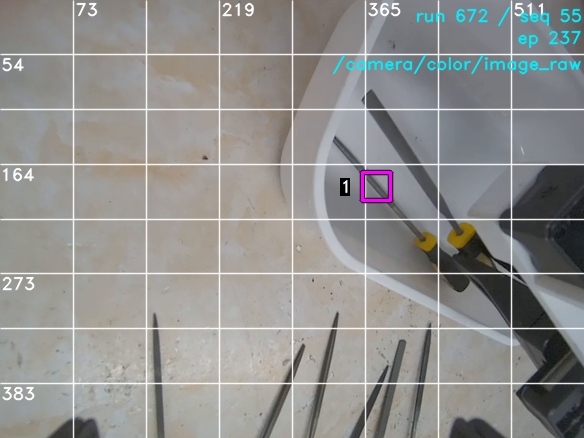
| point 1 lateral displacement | 3.2 inches right |
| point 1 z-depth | 10.2 inches |
